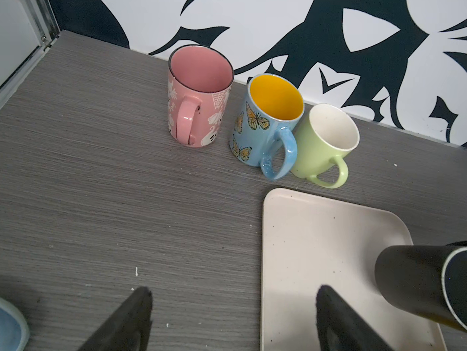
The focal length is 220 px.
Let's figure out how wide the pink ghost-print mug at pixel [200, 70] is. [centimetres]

8.0

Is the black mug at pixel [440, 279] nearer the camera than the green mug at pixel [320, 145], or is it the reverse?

black mug

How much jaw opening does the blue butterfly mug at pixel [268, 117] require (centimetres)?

8.4

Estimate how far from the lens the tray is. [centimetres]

35.7

